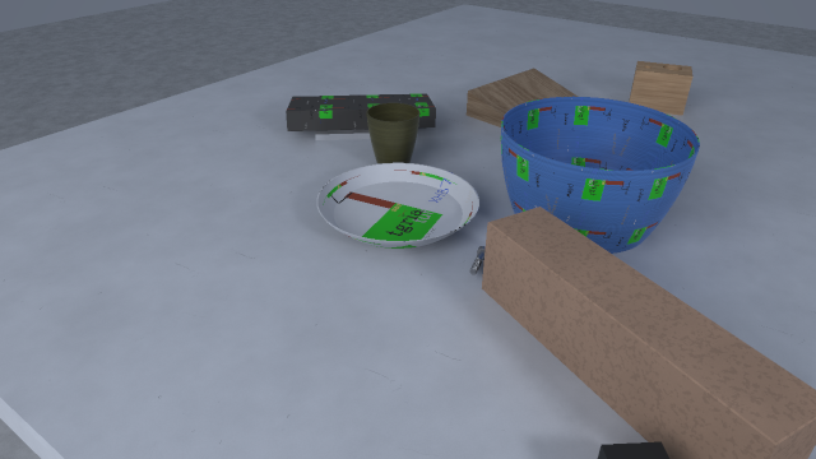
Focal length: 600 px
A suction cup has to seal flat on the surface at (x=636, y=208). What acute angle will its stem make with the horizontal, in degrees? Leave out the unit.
11
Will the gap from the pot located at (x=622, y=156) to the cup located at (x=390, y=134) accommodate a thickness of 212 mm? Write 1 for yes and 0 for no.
0
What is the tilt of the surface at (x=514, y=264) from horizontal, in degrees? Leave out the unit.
90
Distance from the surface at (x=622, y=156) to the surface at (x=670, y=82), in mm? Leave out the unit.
252
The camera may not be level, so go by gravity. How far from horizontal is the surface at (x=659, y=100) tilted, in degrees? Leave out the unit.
90
